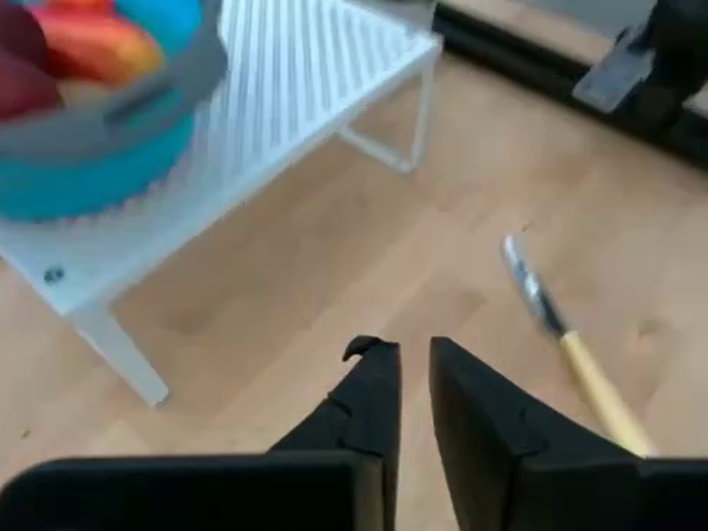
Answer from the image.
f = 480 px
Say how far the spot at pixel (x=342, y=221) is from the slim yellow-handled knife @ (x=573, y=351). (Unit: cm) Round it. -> approx 22 centimeters
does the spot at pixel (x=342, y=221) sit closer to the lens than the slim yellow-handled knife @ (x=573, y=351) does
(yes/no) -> No
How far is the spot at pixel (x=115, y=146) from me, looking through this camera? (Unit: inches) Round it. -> Looks like 7 inches.
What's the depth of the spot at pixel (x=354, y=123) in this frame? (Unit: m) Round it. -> The spot at pixel (x=354, y=123) sits about 0.52 meters away.
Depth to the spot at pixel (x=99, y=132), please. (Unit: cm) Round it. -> Somewhere near 18 centimeters.
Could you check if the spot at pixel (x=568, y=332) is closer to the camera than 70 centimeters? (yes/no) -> Yes
